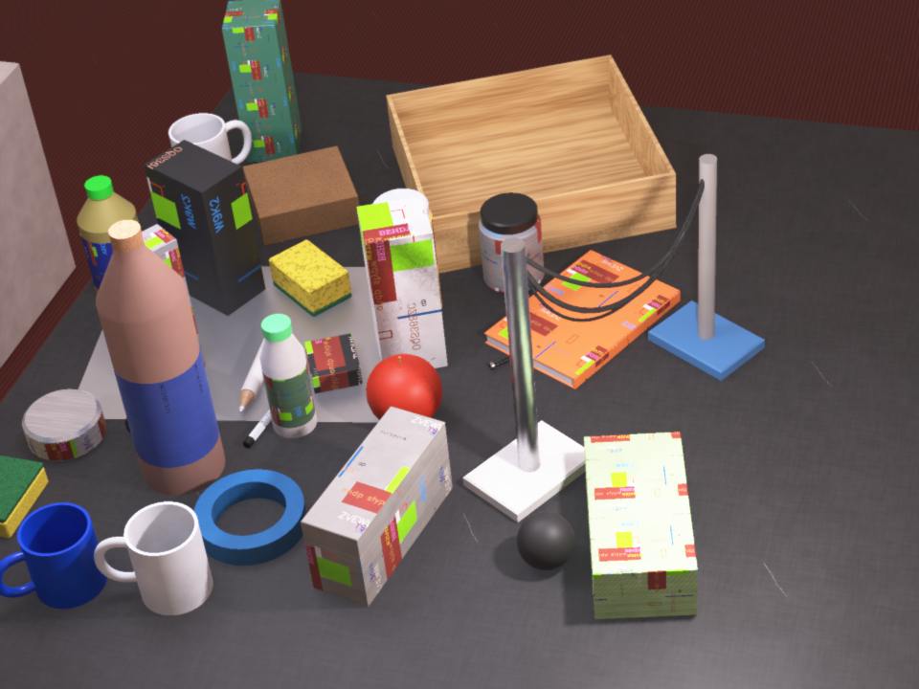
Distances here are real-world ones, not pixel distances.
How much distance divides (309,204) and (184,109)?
6.038 feet

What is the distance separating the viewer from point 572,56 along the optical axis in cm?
392.9

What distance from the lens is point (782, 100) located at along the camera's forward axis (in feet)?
12.228

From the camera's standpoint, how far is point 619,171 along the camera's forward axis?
220.4 centimetres

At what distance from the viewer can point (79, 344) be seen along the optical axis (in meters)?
2.033

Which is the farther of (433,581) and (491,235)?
(491,235)

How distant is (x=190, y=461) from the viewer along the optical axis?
5.912ft

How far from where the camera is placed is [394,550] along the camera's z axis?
171.1 centimetres

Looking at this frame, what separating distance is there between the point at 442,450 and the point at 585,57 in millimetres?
2309

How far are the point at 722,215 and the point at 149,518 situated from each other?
0.812 m

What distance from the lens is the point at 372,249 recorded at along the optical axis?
183.0 centimetres

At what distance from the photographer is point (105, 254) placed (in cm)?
203.6

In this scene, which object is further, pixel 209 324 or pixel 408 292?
pixel 209 324

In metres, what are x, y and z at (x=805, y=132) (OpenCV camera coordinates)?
(0.441, -0.270, 2.243)

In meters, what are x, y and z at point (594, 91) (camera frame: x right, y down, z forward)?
(0.177, -0.331, 2.300)

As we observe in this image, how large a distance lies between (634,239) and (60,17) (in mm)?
2546

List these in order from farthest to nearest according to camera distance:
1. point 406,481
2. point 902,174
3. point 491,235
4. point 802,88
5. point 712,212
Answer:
point 802,88, point 902,174, point 491,235, point 712,212, point 406,481
